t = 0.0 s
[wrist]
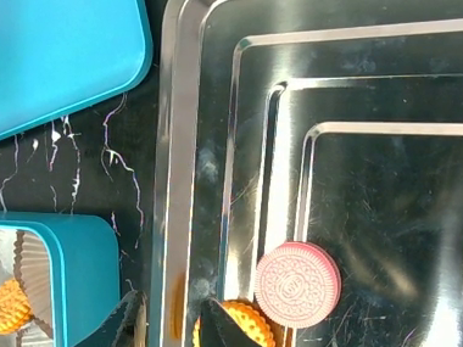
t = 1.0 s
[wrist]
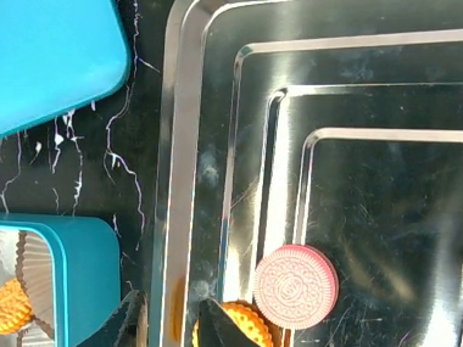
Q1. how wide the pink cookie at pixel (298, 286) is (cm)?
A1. approx. 4.5 centimeters

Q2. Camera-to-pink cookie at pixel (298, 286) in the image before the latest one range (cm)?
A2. approx. 24.9 centimeters

